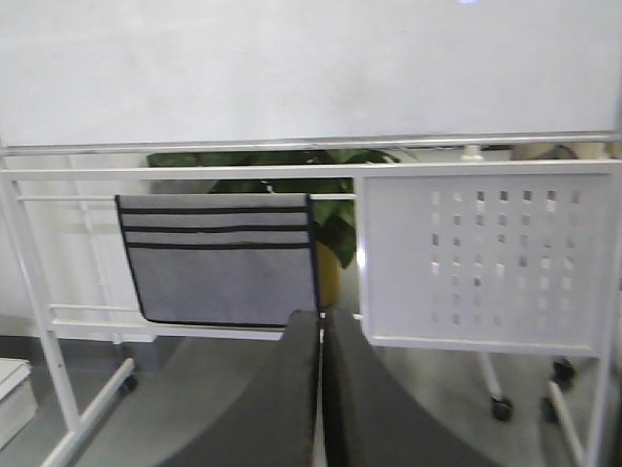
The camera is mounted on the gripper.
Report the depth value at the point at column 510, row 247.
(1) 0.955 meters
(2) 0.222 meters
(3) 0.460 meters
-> (1) 0.955 meters
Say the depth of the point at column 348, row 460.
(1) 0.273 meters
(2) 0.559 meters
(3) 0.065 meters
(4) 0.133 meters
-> (3) 0.065 meters
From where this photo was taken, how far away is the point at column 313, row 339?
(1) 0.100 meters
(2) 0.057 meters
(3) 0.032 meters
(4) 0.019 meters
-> (1) 0.100 meters
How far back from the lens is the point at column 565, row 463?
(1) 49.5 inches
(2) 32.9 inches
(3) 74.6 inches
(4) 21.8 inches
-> (1) 49.5 inches
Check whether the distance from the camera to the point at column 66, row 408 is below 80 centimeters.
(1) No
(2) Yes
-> (1) No
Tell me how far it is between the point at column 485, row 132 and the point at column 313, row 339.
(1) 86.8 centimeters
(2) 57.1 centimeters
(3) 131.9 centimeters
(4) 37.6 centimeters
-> (1) 86.8 centimeters
